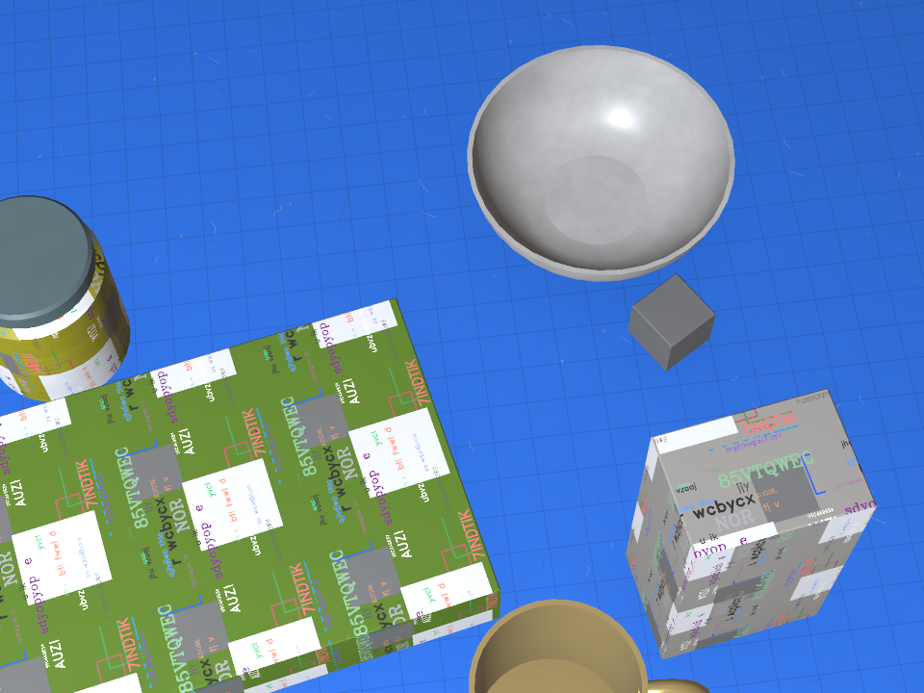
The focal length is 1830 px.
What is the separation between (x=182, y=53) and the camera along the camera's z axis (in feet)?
3.901

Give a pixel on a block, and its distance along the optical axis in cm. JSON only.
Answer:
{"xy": [671, 321], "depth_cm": 106.3}

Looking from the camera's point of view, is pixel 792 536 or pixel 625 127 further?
pixel 625 127

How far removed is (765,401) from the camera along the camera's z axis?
1.079 m

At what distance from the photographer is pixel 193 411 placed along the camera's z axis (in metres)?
1.024

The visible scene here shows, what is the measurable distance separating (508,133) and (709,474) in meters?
0.335

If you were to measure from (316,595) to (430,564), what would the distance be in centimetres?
6.4

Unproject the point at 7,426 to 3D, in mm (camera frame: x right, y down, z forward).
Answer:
(-254, 45, 1021)

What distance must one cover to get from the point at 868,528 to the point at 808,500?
194 mm

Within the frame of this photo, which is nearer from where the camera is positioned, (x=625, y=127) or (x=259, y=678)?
(x=259, y=678)

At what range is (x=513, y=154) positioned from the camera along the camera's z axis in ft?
3.721

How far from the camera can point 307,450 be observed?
3.323 feet

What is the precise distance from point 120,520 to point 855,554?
0.412 metres

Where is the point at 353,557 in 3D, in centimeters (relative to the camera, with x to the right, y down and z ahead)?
(-5.8, 11.4, 98.6)

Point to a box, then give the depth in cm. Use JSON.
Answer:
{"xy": [745, 522], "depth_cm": 86.2}

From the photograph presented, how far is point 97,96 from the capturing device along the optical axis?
117.5cm

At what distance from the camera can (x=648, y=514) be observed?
3.086ft

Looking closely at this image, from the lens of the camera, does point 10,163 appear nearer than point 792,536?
No

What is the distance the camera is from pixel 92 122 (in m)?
1.167
